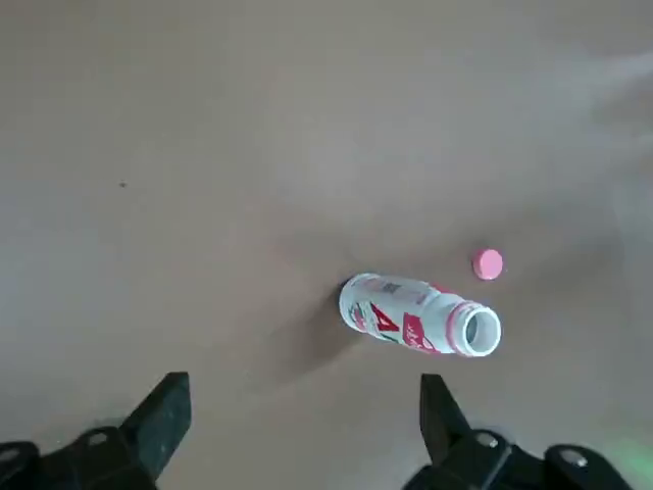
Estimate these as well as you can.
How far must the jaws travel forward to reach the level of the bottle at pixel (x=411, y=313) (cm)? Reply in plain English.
For the fingertips to be even with the bottle at pixel (x=411, y=313), the arm must advance 17.4 centimeters.
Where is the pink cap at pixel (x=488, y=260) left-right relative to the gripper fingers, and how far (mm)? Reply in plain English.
The sideways correction needed to align the end effector with the pink cap at pixel (x=488, y=260) is 214 millimeters right.
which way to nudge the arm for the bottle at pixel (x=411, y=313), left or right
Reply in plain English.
To center on the bottle at pixel (x=411, y=313), the arm must translate right.
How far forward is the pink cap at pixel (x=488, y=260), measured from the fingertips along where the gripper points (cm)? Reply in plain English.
The remaining forward travel before the fingers are even with the pink cap at pixel (x=488, y=260) is 37.4 centimeters.
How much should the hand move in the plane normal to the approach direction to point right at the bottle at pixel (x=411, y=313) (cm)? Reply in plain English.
To center the bottle at pixel (x=411, y=313) on the tool axis, the gripper moves 7.5 centimeters right and 2.4 centimeters down.
